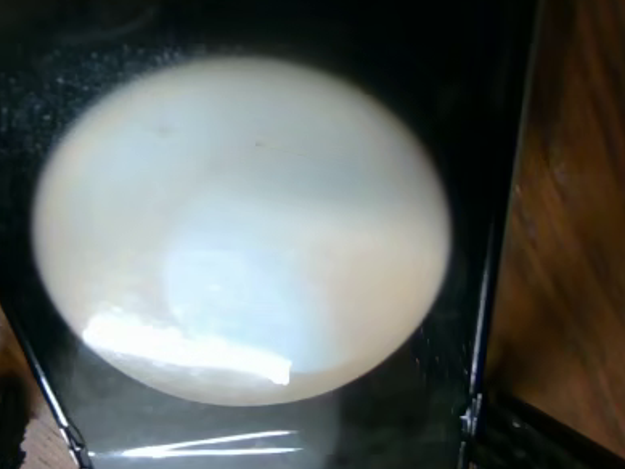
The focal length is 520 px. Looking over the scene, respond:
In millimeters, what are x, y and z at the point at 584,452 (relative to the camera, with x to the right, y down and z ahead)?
(37, 30, 75)

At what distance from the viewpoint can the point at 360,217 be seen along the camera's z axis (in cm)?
7.0

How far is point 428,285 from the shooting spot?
77 mm

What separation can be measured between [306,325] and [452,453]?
0.155 feet

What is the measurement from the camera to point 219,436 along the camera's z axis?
93 mm

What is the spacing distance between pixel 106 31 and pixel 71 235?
2.7cm

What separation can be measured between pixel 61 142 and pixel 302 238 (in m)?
0.034

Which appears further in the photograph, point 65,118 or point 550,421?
point 550,421

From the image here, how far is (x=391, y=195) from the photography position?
0.227 ft

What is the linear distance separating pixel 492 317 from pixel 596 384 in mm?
30

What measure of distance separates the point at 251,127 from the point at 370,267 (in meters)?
0.025

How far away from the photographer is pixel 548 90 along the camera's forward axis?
7.2cm

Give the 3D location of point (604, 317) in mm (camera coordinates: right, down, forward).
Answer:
(49, 14, 94)

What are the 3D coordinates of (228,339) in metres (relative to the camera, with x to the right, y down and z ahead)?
(-0.012, 0.015, 0.076)

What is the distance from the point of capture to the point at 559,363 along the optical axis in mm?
98

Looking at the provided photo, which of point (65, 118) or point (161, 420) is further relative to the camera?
point (161, 420)

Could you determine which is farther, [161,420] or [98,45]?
[161,420]

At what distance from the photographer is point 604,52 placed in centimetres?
7.0

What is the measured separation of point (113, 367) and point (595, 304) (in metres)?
0.080

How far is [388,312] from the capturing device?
3.05 inches

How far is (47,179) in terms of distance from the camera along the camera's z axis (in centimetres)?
6.5
